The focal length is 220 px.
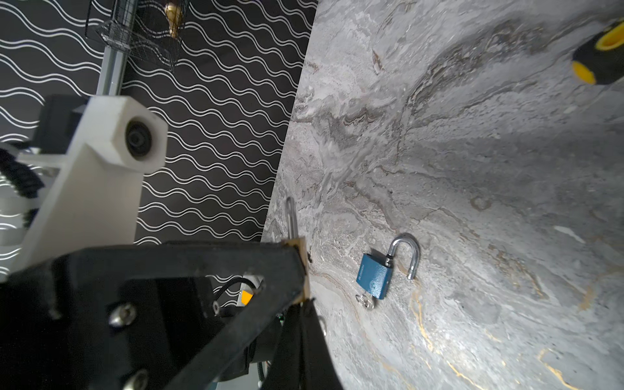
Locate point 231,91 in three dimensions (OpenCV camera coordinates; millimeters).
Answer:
(-183, -240, 574)

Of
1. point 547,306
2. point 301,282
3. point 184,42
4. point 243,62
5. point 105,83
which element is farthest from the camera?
point 243,62

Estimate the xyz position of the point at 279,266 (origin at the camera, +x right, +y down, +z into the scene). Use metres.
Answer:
(-0.009, 0.028, 0.084)

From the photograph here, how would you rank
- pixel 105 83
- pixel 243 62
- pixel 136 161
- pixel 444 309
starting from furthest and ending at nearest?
1. pixel 243 62
2. pixel 105 83
3. pixel 444 309
4. pixel 136 161

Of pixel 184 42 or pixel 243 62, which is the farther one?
pixel 243 62

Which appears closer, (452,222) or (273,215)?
(452,222)

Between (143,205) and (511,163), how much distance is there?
2.126 ft

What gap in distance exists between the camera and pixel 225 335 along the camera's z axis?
3.08 inches

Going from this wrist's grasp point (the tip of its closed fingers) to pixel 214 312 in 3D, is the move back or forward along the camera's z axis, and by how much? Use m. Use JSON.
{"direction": "forward", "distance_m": 0.022}

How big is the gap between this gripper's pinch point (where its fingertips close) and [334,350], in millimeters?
253

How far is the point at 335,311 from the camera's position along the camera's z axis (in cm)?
30.5

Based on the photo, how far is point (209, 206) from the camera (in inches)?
23.30

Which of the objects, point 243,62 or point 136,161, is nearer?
point 136,161

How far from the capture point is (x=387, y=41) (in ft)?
1.03

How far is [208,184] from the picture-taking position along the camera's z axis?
583 mm

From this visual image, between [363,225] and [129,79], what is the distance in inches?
22.17

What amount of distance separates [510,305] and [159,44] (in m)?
0.69

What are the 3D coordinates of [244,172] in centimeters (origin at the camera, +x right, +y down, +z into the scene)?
(-16.3, -4.6, 62.1)

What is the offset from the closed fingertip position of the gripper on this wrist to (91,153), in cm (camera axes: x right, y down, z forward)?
(-9.7, -6.6, 0.7)

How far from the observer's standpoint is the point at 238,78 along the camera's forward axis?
577 mm

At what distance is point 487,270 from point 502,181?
2.61 inches

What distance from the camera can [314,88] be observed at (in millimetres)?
494

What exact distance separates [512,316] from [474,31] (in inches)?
9.28

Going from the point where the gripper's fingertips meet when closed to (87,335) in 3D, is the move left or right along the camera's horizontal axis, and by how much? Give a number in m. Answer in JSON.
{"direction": "left", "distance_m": 0.067}

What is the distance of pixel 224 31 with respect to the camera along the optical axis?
546 millimetres

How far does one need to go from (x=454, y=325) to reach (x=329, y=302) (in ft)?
0.56

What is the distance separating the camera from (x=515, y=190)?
0.540 feet
